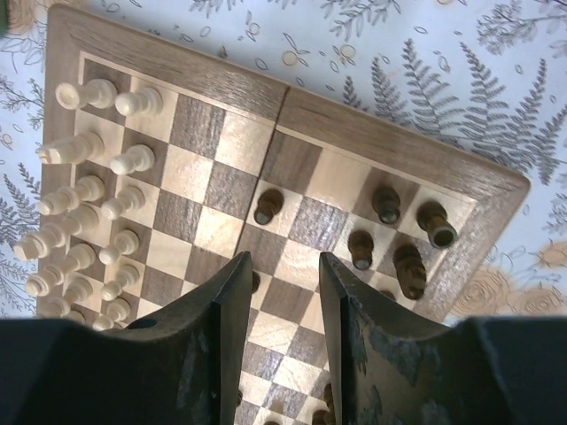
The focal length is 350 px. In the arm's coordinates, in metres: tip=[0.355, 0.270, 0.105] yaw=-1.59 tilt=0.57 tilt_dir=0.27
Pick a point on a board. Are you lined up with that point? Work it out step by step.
Board: pixel (380, 146)
Where the gripper would land: (304, 213)
Offset right in the picture ≈ 0.042 m
Offset up in the picture ≈ 0.041 m
Picture right, in the arm's axes = (cos(yaw), sin(yaw)) = (cos(-1.59), sin(-1.59)) = (-0.019, -1.000)
Picture up, in the arm's axes = (-sin(yaw), cos(yaw)) = (1.000, -0.019)
Move = offset right × picture right + offset up × picture up = 0.042 × (-0.019, -1.000) + 0.041 × (1.000, -0.019) = (0.040, -0.043) m
Target = tip + move = (0.355, 0.270) + (0.040, -0.043) = (0.395, 0.227) m
Distance to move = √(0.040² + (-0.043)²) = 0.059 m
Lined up (within 0.02 m)? 0.059 ≥ 0.02, so no
